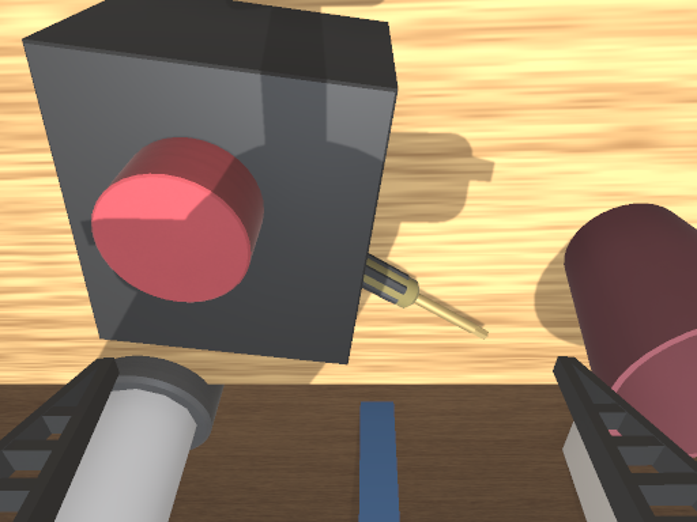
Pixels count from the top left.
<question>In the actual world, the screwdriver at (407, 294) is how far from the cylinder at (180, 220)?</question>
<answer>15.8 cm.</answer>
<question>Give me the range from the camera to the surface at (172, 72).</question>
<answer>13.8 cm.</answer>
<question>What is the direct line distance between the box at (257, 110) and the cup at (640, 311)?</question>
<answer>16.3 cm.</answer>
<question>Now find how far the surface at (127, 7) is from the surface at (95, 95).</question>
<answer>5.1 cm.</answer>
